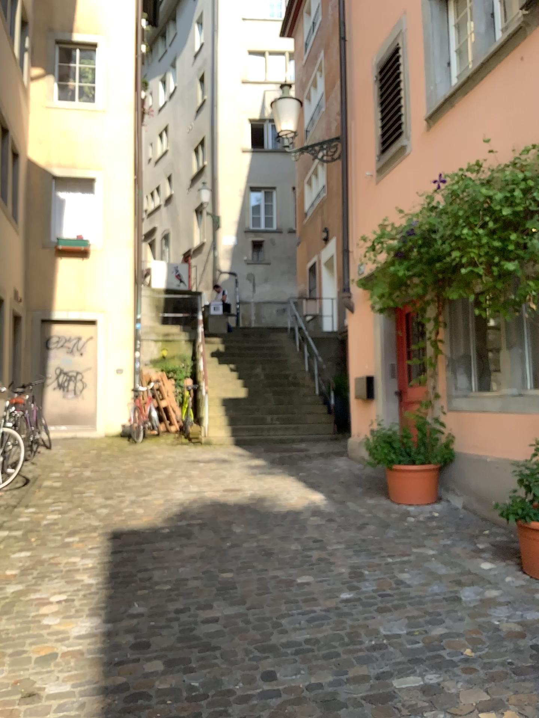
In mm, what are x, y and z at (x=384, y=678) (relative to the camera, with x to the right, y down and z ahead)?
(477, 1348, 2547)

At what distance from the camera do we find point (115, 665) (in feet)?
8.90

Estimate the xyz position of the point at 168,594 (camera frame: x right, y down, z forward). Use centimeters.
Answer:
(-58, 136, 347)

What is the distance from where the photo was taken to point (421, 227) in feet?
15.9

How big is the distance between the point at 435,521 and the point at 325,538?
0.93 metres

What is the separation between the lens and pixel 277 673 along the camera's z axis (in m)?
2.62

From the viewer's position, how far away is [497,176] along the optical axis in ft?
13.7

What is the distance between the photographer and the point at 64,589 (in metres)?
3.57

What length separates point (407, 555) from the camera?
4.02 m

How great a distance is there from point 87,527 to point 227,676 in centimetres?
257

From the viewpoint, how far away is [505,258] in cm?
412

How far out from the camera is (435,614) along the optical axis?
10.3ft

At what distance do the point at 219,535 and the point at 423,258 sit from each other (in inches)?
106

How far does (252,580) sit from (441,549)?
1332 mm

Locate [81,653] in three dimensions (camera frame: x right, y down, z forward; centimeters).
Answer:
(-88, 138, 282)

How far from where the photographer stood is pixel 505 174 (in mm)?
4113
